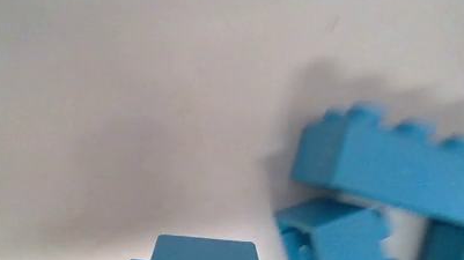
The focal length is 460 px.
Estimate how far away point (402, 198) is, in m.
0.123
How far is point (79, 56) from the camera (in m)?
0.139
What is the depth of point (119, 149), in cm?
14.2
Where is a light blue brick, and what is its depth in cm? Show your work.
Position in the image: (353, 155)
Opposite edges: (408, 208), (431, 123)
Apparent span = sqrt((431 - 408)**2 + (208 - 123)**2) = 88 px
Actual span ~ 2.5 cm
Depth = focal length * actual span / apparent span = 460 * 2.5 / 88 = 13.1 cm
